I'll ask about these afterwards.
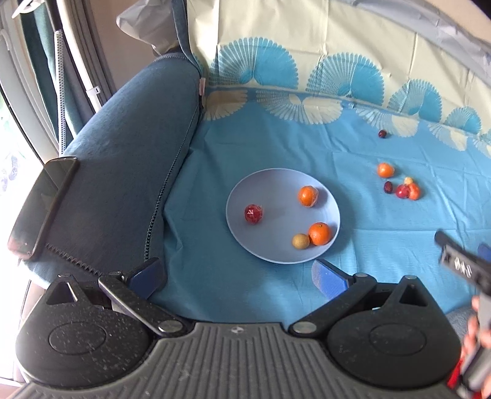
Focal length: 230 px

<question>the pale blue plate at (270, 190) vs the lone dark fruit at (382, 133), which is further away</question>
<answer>The more distant is the lone dark fruit.</answer>
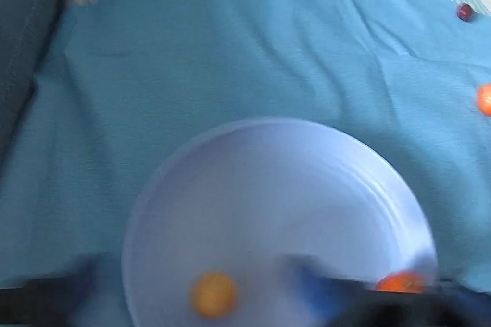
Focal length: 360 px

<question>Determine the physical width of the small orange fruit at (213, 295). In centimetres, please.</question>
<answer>Maybe 2.8 cm.</answer>
